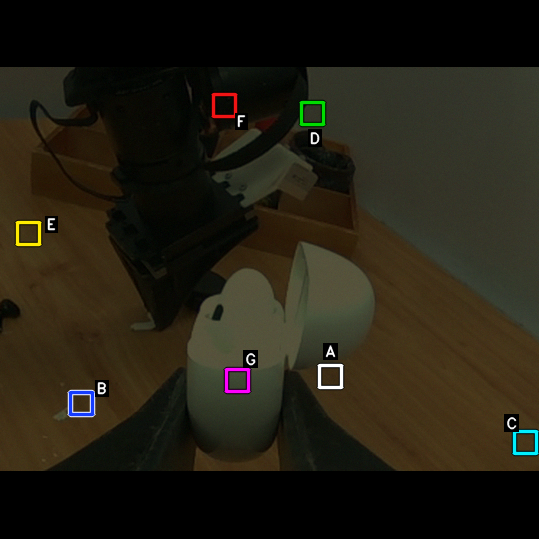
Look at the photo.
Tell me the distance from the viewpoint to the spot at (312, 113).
85.8 cm.

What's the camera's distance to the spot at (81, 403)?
38.1 cm.

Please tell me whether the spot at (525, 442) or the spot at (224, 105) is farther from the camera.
The spot at (525, 442).

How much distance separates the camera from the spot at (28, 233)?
53.1 cm.

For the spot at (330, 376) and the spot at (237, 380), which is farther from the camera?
The spot at (330, 376).

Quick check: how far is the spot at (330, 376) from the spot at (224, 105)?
24.4 cm.

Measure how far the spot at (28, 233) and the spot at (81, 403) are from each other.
21.9 cm.

